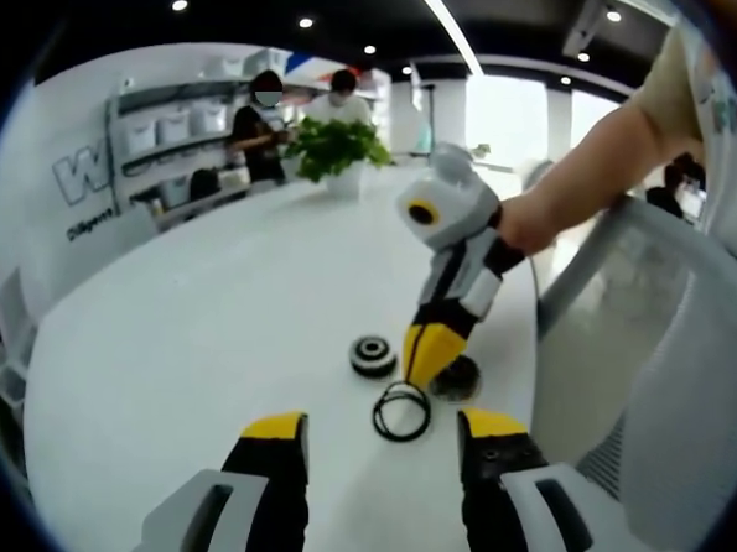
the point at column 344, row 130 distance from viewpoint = 30.2 inches
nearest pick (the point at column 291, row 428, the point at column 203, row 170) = the point at column 291, row 428
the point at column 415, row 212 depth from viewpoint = 8.5 inches
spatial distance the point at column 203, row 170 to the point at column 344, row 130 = 67.5 inches
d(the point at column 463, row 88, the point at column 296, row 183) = 185.9 inches
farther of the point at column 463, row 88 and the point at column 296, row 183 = the point at column 463, row 88
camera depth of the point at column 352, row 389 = 8.4 inches
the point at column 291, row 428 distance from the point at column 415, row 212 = 7.3 inches
